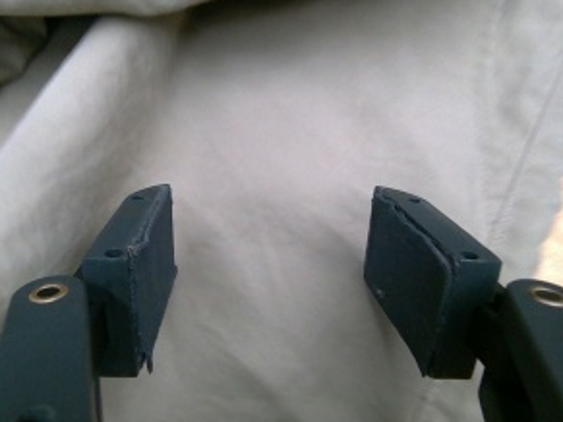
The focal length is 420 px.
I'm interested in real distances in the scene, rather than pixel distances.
Any idea how far point (115, 248) is from point (364, 252)? Tell me briefly. Answer: I'd say 0.060 m.
Given point (534, 215) and point (459, 411), return the one farther from the camera. Tell me briefly. Answer: My answer is point (534, 215).
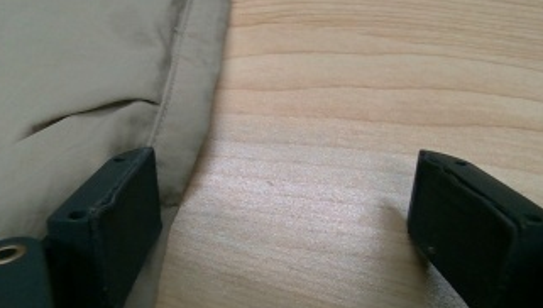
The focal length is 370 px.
Any idea how far point (256, 231) is from point (225, 93)? Tell me briefly. Answer: I'd say 0.049 m.
Given point (225, 93) and point (256, 231), return the one farther from the camera. Tell me briefly. Answer: My answer is point (225, 93).
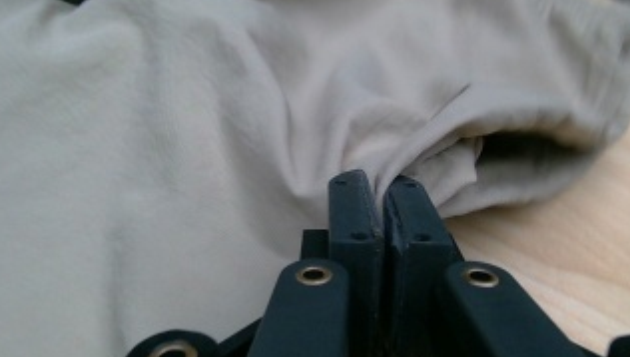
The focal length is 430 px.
Any idea how far point (8, 92) is from point (74, 292)? Tell me briefly. Answer: I'd say 0.084 m.
Given point (74, 292) and point (355, 2), return the one farther from the camera. Tell me briefly. Answer: My answer is point (355, 2).
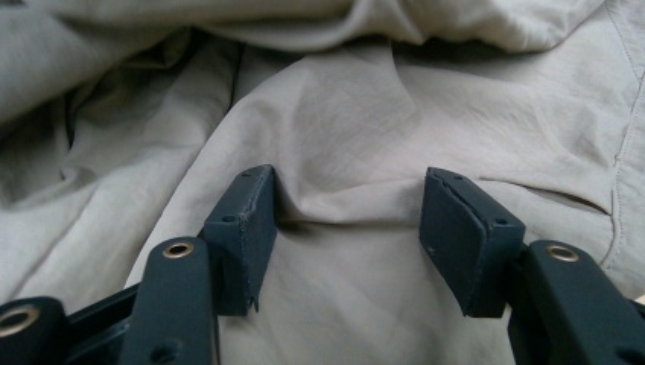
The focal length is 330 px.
Any idea how far point (382, 266) is from point (101, 172)? Tell me briefly. Answer: I'd say 0.091 m.
